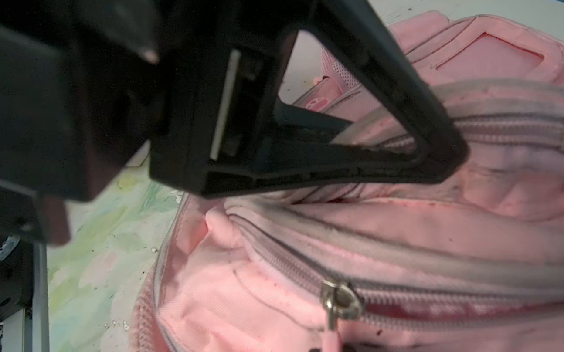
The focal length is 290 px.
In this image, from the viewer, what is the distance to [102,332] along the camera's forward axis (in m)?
0.30

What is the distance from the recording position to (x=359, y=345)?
3.70 inches

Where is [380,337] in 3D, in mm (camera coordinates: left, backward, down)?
(-34, -94, 52)

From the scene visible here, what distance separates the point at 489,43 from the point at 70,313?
1.596 feet

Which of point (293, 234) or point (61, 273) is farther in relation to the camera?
point (61, 273)

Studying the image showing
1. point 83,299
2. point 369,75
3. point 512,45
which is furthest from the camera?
point 83,299

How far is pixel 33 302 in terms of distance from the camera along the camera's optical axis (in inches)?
13.87

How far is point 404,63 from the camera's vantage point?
68mm

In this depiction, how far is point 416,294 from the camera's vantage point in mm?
95

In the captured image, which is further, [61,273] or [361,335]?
[61,273]

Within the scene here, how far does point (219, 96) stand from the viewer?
2.66 inches

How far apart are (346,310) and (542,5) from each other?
50.8 cm

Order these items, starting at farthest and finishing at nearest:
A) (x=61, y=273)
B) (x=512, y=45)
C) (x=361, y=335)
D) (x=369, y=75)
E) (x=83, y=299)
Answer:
(x=61, y=273) > (x=83, y=299) > (x=512, y=45) > (x=361, y=335) > (x=369, y=75)

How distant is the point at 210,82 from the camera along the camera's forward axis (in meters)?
0.07

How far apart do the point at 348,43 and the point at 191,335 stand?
0.427ft

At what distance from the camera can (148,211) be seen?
1.236ft

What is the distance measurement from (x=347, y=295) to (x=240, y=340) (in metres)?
0.06

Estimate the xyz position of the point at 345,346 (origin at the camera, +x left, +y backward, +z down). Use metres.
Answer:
(-0.021, -0.089, 0.051)

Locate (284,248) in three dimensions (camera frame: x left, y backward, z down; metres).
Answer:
(-0.002, -0.110, 0.026)

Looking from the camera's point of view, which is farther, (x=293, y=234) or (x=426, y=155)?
(x=293, y=234)

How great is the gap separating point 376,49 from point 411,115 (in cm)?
2.1

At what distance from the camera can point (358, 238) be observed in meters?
0.10
